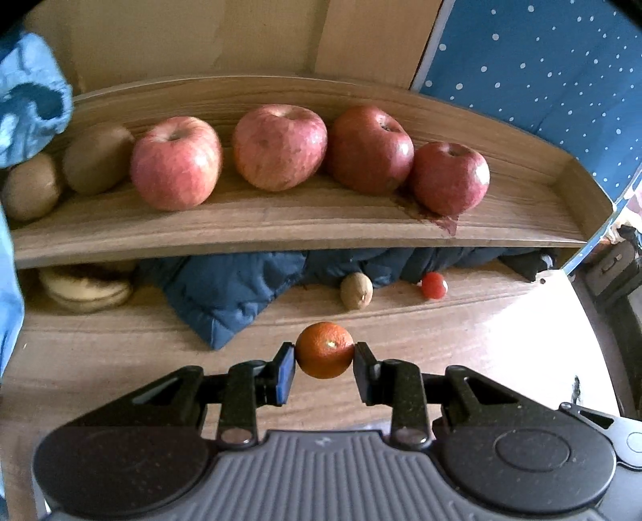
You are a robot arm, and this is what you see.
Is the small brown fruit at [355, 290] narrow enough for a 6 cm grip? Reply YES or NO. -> YES
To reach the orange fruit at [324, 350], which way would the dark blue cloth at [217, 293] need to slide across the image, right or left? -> Right
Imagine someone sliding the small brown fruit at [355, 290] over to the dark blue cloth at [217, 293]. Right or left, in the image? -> Left
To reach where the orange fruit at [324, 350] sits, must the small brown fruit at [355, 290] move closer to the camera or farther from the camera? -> Closer
